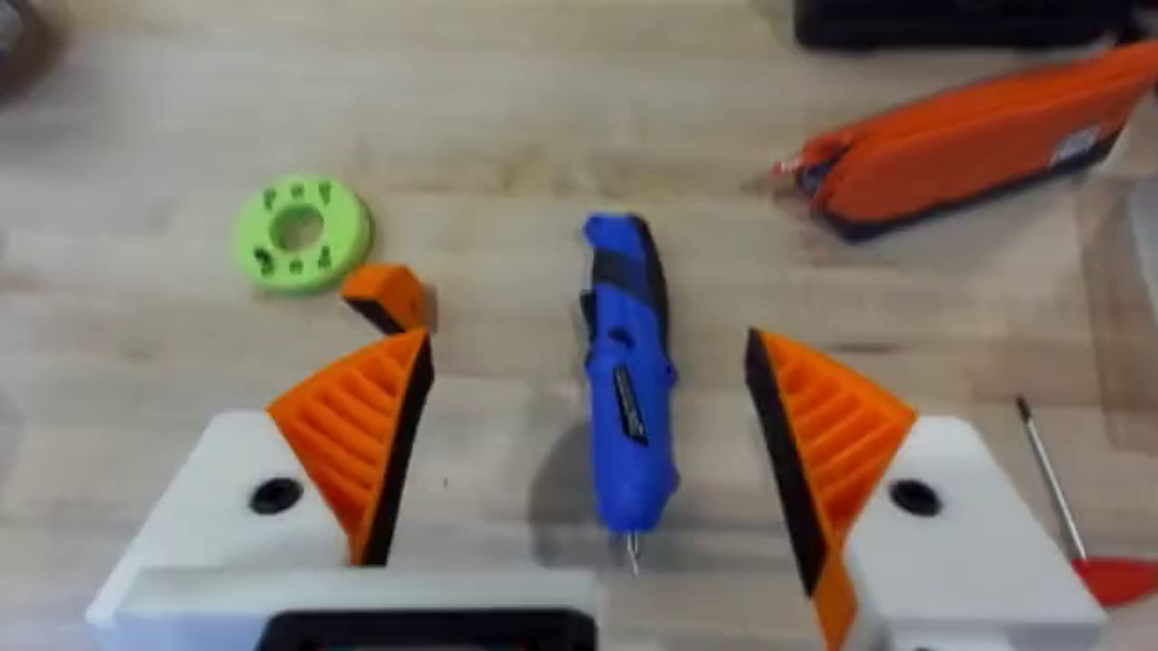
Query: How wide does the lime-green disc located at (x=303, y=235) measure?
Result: 9.1 centimeters.
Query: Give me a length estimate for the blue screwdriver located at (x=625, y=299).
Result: 19.8 centimeters.
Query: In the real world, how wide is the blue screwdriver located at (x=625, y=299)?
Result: 4.8 centimeters.
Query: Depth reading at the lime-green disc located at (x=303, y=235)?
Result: 46.7 centimeters.
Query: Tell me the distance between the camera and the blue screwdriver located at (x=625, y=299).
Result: 40.8 centimeters.
